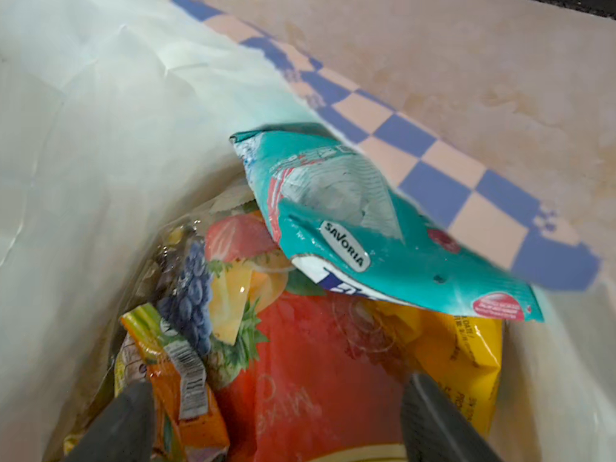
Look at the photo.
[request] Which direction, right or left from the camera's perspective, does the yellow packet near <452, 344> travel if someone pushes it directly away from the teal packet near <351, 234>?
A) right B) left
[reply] A
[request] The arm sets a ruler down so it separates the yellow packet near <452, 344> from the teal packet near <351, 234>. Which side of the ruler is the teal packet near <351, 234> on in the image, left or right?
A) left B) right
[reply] A
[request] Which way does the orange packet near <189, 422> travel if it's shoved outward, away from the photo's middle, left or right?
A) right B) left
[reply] B
